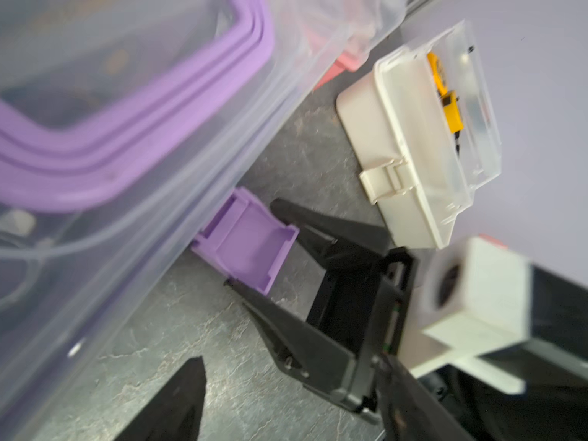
> Is the lid @ 59,155 left or right of the gripper, and by how much in m? Use signs: + is right.
-0.057
> up/down in my cam frame to face the lid @ 59,155
up
